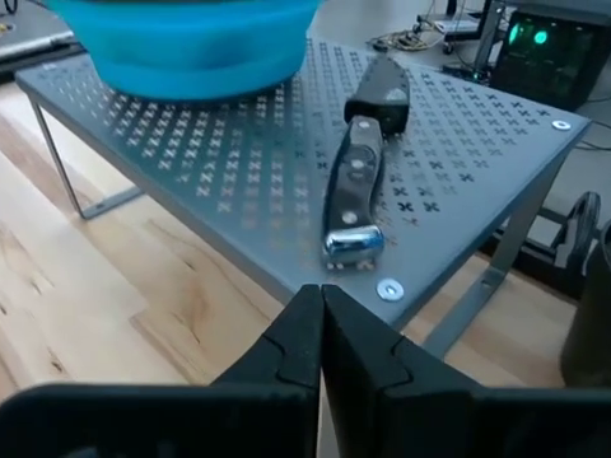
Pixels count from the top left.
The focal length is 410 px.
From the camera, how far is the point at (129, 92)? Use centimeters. 24.1 centimeters.
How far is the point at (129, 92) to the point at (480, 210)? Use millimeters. 205 millimeters.
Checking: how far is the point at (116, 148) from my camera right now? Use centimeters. 21.5 centimeters.
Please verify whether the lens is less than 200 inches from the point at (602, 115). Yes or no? Yes.
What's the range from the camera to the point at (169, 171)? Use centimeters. 20.0 centimeters.
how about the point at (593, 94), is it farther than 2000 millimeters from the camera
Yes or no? Yes.
